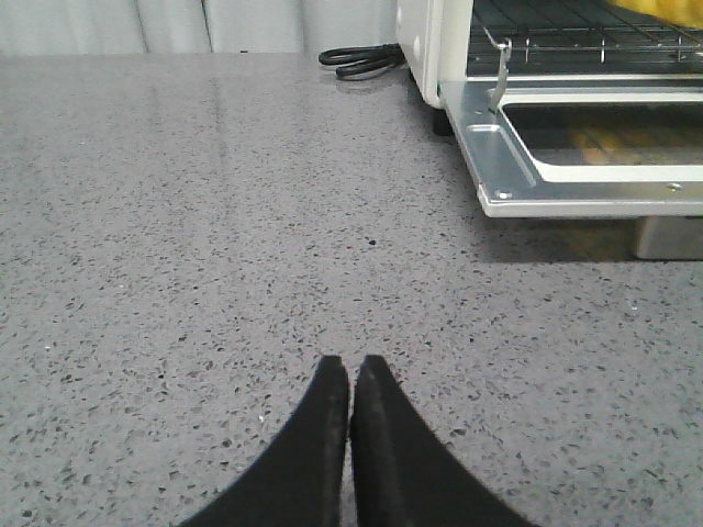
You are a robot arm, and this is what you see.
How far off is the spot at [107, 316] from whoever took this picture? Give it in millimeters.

227 mm.

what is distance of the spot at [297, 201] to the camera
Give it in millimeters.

About 313 mm from the camera.

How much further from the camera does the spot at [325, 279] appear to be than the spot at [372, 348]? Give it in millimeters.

Something like 39 mm.

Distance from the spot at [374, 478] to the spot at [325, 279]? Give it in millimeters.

About 174 mm apart.

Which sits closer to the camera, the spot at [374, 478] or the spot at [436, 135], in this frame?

Looks like the spot at [374, 478].

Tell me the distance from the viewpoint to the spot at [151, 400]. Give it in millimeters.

About 189 mm from the camera.

